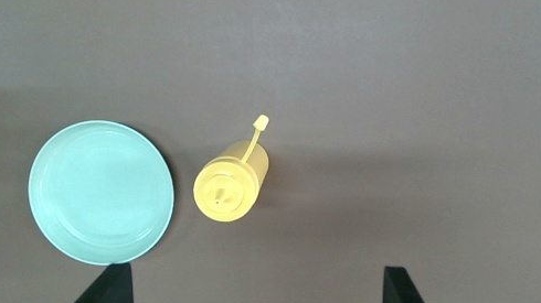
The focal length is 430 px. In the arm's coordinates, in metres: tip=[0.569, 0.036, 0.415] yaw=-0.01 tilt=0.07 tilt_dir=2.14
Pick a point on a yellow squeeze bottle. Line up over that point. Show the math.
Yellow squeeze bottle: at (226, 186)
Spot straight below the gripper: (291, 148)
Offset right in the image ≈ -0.058 m
Offset up in the image ≈ -0.016 m
Image right, in the arm's axes = (cos(yaw), sin(yaw)) = (cos(-0.01), sin(-0.01)) = (1.000, -0.010)
Image up, in the arm's axes = (-sin(yaw), cos(yaw)) = (0.010, 1.000)
Move = offset right * image right + offset up * image up = -0.058 * (1.000, -0.010) + (-0.016) * (0.010, 1.000) = (-0.058, -0.015) m
New position = tip + move = (0.569, 0.036) + (-0.058, -0.015) = (0.511, 0.021) m
Length of the move = sqrt((-0.058)^2 + (-0.015)^2) = 0.060 m
Lined up to begin with (within 0.02 m)? 0.060 >= 0.02, so no
